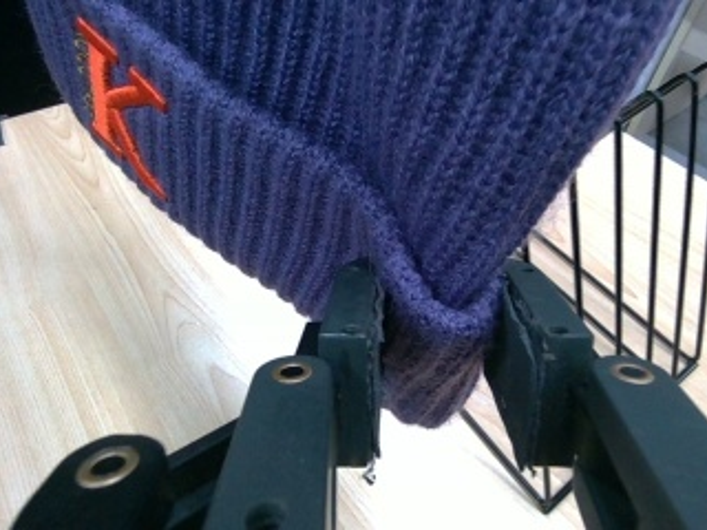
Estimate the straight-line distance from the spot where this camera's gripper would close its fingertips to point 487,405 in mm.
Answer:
213

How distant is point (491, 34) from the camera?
2.60 inches

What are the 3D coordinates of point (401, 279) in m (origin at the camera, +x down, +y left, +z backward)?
(0.003, -0.009, -0.094)

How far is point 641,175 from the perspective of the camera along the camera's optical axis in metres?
0.443

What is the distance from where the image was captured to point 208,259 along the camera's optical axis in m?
0.375

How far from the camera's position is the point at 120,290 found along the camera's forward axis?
0.357 metres

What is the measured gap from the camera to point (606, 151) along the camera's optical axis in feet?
1.530

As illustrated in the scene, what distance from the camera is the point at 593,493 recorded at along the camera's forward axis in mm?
64

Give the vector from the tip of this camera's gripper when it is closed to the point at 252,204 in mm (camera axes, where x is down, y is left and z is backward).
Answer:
(-27, 48, -36)

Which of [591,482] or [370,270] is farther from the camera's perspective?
[370,270]

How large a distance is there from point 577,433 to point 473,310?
0.028 m

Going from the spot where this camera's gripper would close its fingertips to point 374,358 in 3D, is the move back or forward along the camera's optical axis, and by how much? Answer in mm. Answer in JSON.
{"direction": "back", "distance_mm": 33}

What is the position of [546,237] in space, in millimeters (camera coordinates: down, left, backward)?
(-23, -162, -390)

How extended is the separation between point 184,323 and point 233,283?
4.4cm

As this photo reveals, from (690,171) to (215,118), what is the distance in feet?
0.772

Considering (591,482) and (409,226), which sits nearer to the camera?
(591,482)

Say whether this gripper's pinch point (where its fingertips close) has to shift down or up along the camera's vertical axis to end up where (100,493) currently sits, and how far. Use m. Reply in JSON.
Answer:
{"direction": "down", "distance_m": 0.016}

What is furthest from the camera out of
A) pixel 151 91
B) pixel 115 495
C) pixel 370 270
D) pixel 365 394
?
pixel 151 91

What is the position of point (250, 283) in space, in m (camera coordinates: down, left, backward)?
(0.014, 0.074, -0.359)

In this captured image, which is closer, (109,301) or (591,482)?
(591,482)

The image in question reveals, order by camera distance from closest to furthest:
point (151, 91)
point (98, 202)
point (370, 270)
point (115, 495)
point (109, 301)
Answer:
point (115, 495) < point (370, 270) < point (151, 91) < point (109, 301) < point (98, 202)

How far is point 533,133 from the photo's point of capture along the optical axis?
6.9cm

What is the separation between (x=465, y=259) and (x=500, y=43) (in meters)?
0.036

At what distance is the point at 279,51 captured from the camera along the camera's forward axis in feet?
0.352

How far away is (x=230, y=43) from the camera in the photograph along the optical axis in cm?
11.2

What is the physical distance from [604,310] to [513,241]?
30.9cm

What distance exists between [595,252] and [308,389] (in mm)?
374
